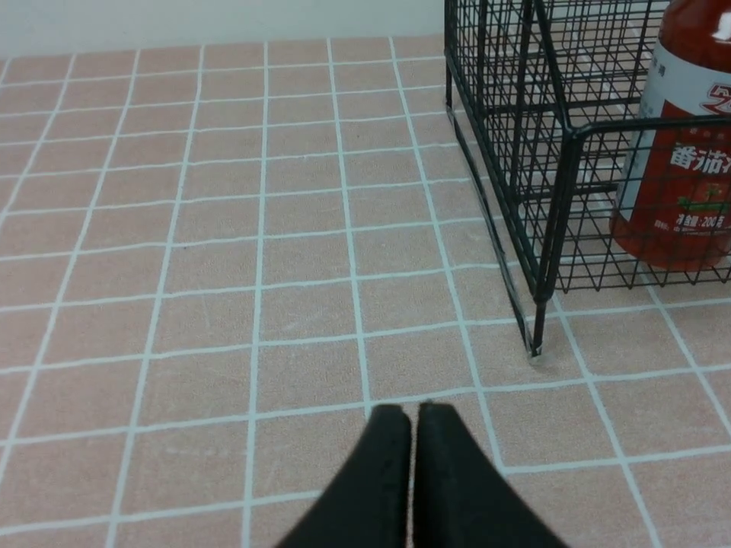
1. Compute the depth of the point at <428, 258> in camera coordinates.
0.364 m from the camera.
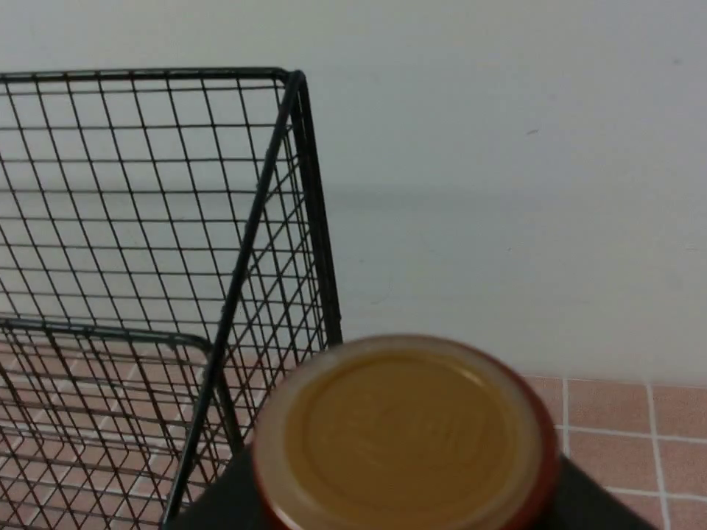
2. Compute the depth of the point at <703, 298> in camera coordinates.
0.381 m from the camera.
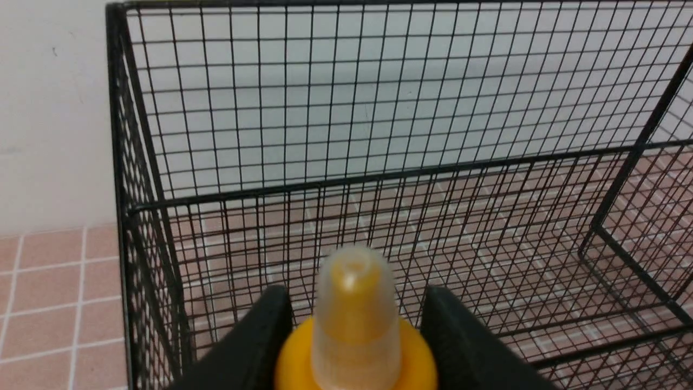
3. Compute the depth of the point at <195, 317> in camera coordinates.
0.380 m from the camera.
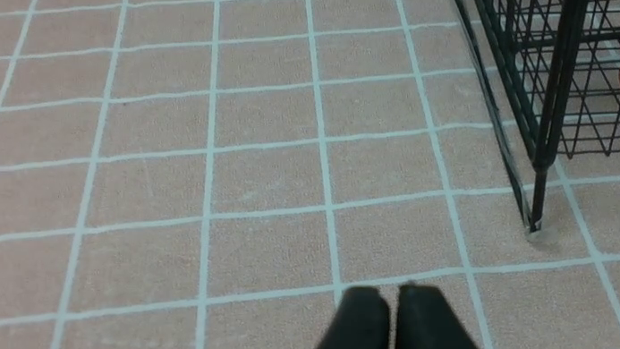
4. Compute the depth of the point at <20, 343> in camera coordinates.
0.290 m from the camera.
